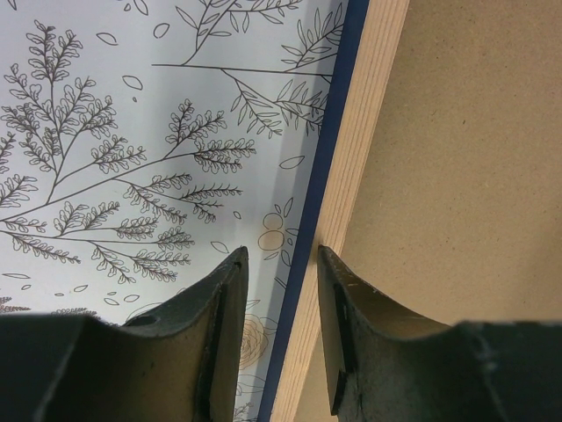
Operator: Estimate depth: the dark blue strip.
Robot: That's 0.126 meters.
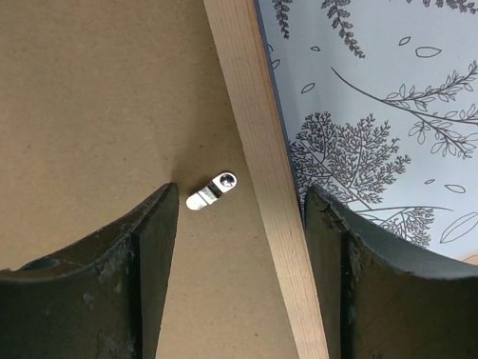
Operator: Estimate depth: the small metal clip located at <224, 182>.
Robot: That's 0.155 meters.
